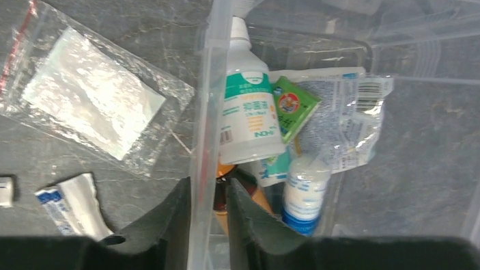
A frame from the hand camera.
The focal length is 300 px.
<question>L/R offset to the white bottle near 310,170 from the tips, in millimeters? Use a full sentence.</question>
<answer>The arm's lateral step to align the jaws with the white bottle near 310,170 is 72 millimeters to the right.</answer>
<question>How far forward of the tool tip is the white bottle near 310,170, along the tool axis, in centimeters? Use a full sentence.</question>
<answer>The along-axis distance from the fingertips to the white bottle near 310,170 works out to 4.0 centimeters.</answer>
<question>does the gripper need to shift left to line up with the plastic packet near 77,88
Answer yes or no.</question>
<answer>Yes.</answer>
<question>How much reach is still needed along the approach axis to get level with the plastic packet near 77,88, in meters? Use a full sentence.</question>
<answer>Counting only the direction the gripper points, the plastic packet near 77,88 is ahead of the jaw tips by 0.099 meters.</answer>
